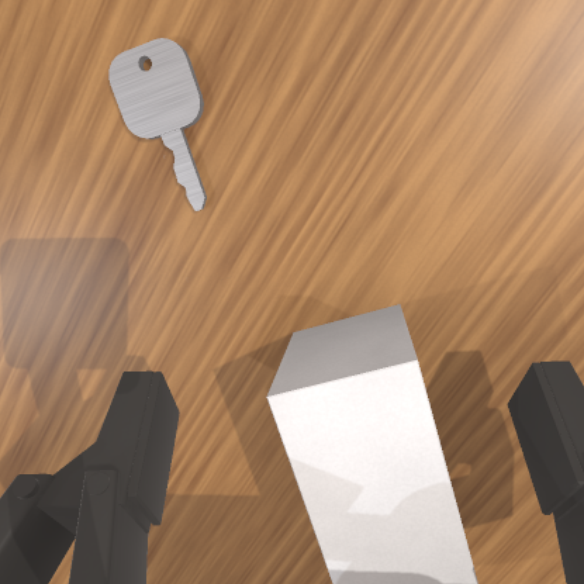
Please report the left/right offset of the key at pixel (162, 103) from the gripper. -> 5.0 centimeters left.
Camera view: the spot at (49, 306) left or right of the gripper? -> Left.
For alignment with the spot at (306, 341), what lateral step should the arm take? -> 1.0 centimeters left.
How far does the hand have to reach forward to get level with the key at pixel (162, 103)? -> 6.8 centimeters.
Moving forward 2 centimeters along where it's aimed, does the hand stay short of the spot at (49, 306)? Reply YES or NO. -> YES.
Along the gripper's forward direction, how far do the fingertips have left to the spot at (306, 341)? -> 1.8 centimeters.
